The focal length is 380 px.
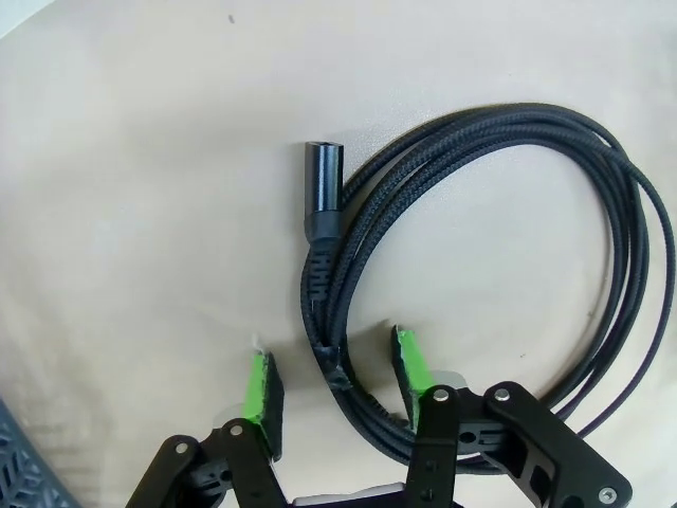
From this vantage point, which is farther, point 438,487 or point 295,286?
point 295,286

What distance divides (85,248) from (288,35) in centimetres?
11.4

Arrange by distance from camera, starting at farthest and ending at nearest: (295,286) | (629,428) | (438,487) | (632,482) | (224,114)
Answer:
(632,482) → (629,428) → (295,286) → (224,114) → (438,487)

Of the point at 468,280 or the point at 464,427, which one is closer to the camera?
the point at 464,427

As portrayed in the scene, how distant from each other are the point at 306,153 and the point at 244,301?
6.1 centimetres

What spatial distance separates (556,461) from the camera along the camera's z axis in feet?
0.24

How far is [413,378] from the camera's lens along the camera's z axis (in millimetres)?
116

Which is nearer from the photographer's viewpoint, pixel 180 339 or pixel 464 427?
pixel 464 427

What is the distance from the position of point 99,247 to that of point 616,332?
0.799ft

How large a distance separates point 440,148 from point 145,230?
0.11 m

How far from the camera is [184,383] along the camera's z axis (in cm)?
15.5

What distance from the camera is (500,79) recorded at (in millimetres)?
128

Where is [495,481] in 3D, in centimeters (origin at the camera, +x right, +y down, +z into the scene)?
(9.8, 13.9, 20.0)

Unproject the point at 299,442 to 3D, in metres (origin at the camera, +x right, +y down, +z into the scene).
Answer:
(-0.019, 0.089, 0.171)

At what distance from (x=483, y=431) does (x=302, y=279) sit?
0.08 metres

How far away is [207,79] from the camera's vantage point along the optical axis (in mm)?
119

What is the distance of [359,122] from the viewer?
0.424 ft

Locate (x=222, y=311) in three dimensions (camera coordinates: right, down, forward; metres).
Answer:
(-0.046, 0.021, 0.146)

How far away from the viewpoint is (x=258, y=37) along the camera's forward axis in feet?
0.38

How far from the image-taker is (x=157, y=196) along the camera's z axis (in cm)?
13.0

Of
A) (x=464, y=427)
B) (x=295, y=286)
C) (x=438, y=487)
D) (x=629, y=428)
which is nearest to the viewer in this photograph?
(x=438, y=487)

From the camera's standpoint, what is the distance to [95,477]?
0.17m

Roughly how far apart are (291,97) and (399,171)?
0.04 meters
